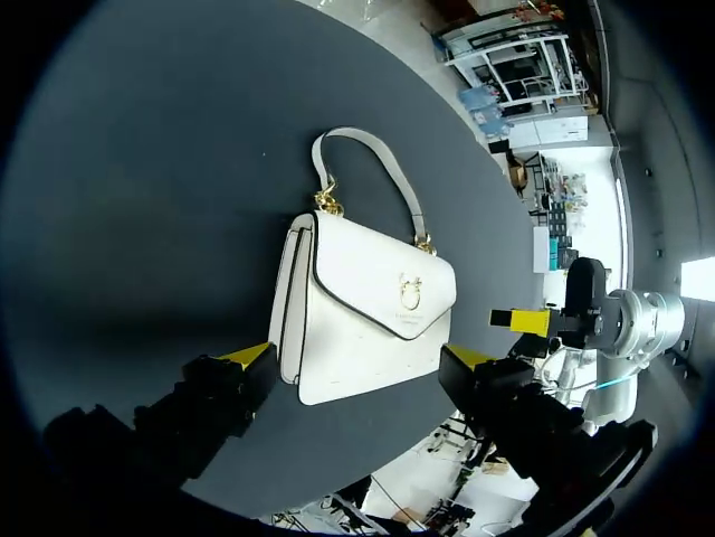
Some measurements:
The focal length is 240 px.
Query: I want to know how far the bag at 373,308 is from the camera. [cm] Round it. Just the number.
Result: 18
Query: From where the camera stands, is the spot at pixel 361,374 or the spot at pixel 531,158 closer?
Result: spot at pixel 361,374
Query: How much distance separates the camera from the spot at pixel 343,198? [cm] Round it. Just the number.
Result: 23
Query: Distance of the spot at pixel 391,192 from the lens? [cm] Round it. Just the number.
Result: 27
Query: Checking: how far is the spot at pixel 270,113 from my camera right now? [cm] Round it. Just the number.
Result: 17
